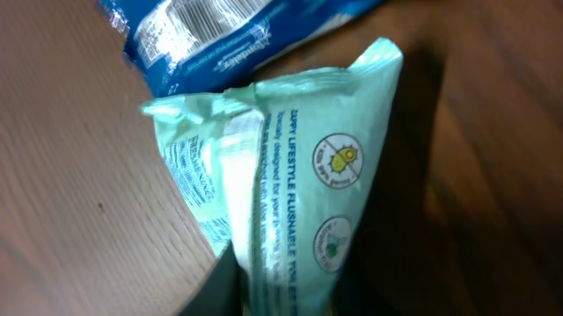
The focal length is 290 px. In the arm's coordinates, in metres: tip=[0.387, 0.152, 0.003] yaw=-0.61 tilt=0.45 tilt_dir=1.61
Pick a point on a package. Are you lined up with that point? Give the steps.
Package: pixel (200, 40)
Spot straight below the gripper: (278, 261)
Error right in the picture ≈ -0.023 m
Error up in the picture ≈ 0.072 m
Picture right, in the arm's axes = (cos(yaw), sin(yaw)) = (cos(-0.61), sin(-0.61)) = (0.820, -0.573)
Picture up, in the arm's axes = (-sin(yaw), cos(yaw)) = (0.573, 0.820)
Move = error right × picture right + error up × picture up = -0.023 × (0.820, -0.573) + 0.072 × (0.573, 0.820) = (0.022, 0.072) m
New position = tip + move = (0.387, 0.152) + (0.022, 0.072) = (0.409, 0.224) m
Distance to move = √(0.022² + 0.072²) = 0.075 m
Lined up (within 0.02 m)? 0.075 ≥ 0.02, so no
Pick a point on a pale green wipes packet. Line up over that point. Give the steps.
Pale green wipes packet: pixel (270, 145)
Spot straight below the gripper: (278, 261)
Error right in the picture ≈ 0.005 m (as if seen from straight overhead; perspective puts the point's pixel left of the landing spot)
Error up in the picture ≈ 0.040 m
Picture right, in the arm's axes = (cos(yaw), sin(yaw)) = (cos(-0.61), sin(-0.61)) = (0.820, -0.573)
Picture up, in the arm's axes = (-sin(yaw), cos(yaw)) = (0.573, 0.820)
Move = error right × picture right + error up × picture up = 0.005 × (0.820, -0.573) + 0.040 × (0.573, 0.820) = (0.027, 0.030) m
New position = tip + move = (0.387, 0.152) + (0.027, 0.030) = (0.414, 0.182) m
Distance to move = √(0.027² + 0.030²) = 0.040 m
Lined up already (within 0.02 m)? 0.040 ≥ 0.02, so no
